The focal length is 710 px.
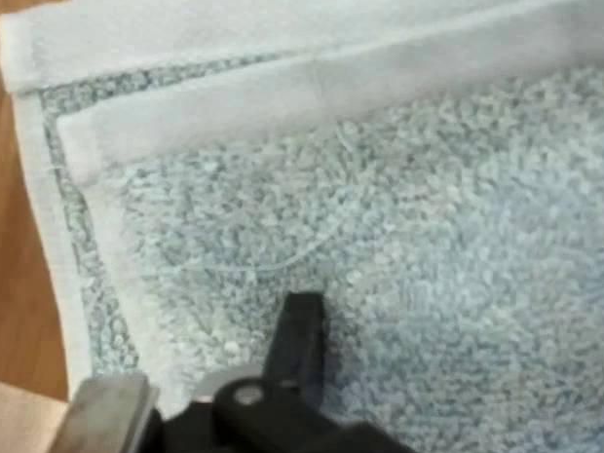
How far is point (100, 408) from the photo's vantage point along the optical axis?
0.367 ft

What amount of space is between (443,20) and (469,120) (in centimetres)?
2.0

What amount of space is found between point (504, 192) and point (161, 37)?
0.252 ft

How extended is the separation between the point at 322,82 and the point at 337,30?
0.035 feet

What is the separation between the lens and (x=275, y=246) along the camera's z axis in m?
0.15

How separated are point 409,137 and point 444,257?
0.03 m

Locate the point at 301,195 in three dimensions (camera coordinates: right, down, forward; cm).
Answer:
(0.0, -0.7, 15.2)

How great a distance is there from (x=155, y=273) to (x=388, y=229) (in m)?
0.05

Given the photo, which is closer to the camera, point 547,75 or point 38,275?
point 547,75

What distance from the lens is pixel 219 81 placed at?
0.495 feet

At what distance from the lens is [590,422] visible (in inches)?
5.83

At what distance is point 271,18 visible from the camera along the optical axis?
14.7 cm

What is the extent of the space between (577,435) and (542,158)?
0.203 feet

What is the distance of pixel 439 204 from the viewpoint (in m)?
0.15

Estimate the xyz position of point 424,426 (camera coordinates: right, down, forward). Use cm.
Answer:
(2.7, 4.4, 15.6)

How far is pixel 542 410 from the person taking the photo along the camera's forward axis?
149 mm

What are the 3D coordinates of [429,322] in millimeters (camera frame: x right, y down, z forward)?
(27, 21, 150)

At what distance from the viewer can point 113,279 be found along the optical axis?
165 millimetres

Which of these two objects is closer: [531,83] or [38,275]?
[531,83]

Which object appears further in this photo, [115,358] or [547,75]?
[115,358]

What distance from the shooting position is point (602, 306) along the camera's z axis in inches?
5.55
